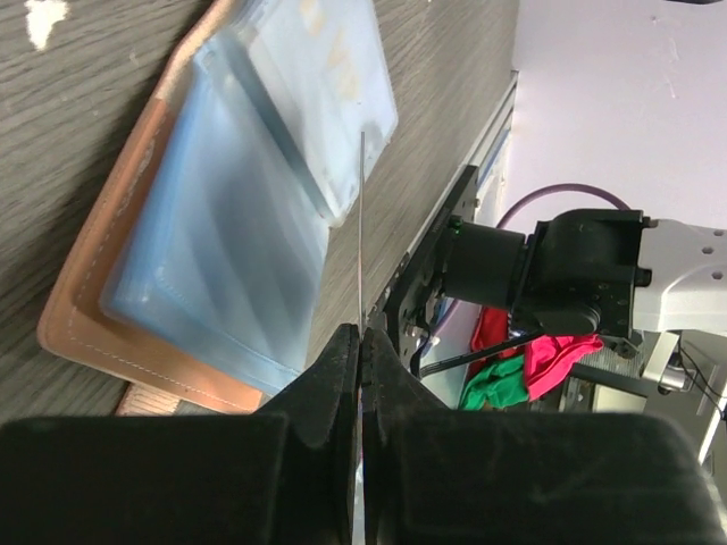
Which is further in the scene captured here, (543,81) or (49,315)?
(543,81)

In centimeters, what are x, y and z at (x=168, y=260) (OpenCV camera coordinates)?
(-4.1, -0.2, 10.3)

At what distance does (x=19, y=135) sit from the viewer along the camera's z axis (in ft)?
0.29

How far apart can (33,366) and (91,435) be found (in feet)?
0.28

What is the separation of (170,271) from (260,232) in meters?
0.05

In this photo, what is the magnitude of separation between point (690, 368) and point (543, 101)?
1.815 feet

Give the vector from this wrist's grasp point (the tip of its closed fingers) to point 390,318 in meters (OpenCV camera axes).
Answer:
(0.019, 0.011, 0.174)

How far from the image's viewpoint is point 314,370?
0.339 ft

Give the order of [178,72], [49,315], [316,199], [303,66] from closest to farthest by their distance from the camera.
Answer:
[49,315] < [178,72] < [303,66] < [316,199]

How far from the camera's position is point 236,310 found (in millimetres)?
137

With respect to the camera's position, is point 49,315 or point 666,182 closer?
point 49,315

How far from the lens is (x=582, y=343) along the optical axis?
0.79m

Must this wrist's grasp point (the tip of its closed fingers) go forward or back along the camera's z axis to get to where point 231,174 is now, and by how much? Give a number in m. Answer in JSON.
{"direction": "back", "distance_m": 0.019}

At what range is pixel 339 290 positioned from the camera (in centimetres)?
24.3

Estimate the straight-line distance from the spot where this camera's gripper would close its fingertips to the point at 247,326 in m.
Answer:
0.03

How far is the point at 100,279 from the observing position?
99 mm

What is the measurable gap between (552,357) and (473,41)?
554 millimetres

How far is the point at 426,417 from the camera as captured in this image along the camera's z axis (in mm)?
34

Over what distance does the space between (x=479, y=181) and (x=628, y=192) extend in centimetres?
24.4

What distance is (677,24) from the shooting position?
0.49 m

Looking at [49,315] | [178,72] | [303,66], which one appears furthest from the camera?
[303,66]

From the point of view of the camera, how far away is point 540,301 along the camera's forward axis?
1.101ft

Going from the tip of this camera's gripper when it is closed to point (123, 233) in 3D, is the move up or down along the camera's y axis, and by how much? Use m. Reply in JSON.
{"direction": "up", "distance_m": 0.027}

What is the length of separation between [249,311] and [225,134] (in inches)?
1.99

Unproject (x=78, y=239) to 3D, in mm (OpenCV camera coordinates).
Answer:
(-56, -7, 97)

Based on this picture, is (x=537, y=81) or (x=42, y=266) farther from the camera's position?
(x=537, y=81)

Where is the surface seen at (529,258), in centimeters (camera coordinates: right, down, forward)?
(12.2, -1.0, 35.9)
